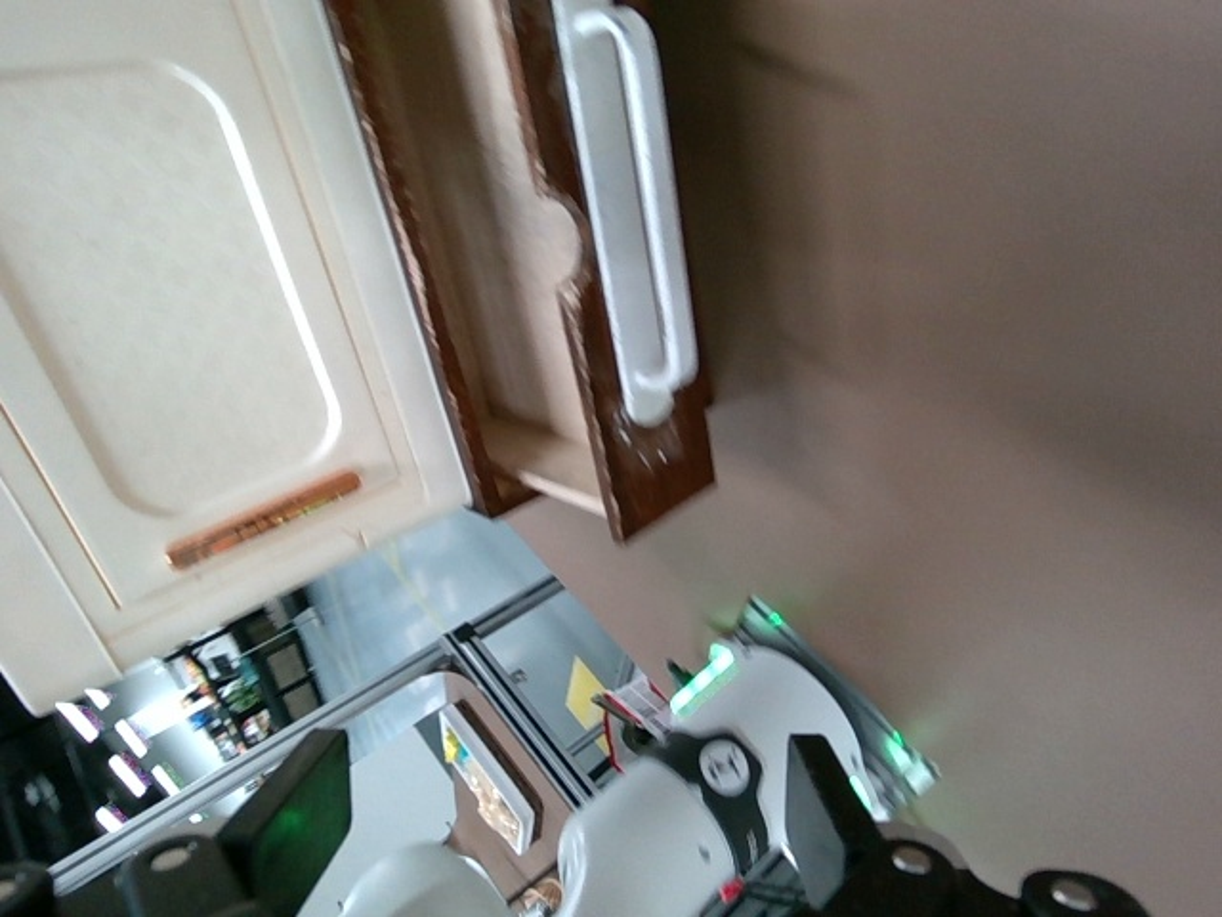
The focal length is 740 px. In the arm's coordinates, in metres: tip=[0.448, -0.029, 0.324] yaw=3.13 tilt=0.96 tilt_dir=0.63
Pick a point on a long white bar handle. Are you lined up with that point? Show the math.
Long white bar handle: at (655, 128)
Where the gripper would land if lowered vertically: (1133, 277)
Error right in the image ≈ -0.159 m
Error up in the image ≈ 0.059 m
Image right, in the arm's axes = (cos(yaw), sin(yaw)) = (cos(3.13), sin(3.13)) = (-1.000, 0.012)
Image up, in the arm's axes = (-sin(yaw), cos(yaw)) = (-0.012, -1.000)
Move = error right · image right + error up · image up = -0.159 · (-1.000, 0.012) + 0.059 · (-0.012, -1.000) = (0.158, -0.061) m
New position = tip + move = (0.448, -0.029) + (0.158, -0.061) = (0.606, -0.090) m
Distance to move = √(0.158² + (-0.061)²) = 0.169 m
Lined up (within 0.02 m)? 0.169 ≥ 0.02, so no
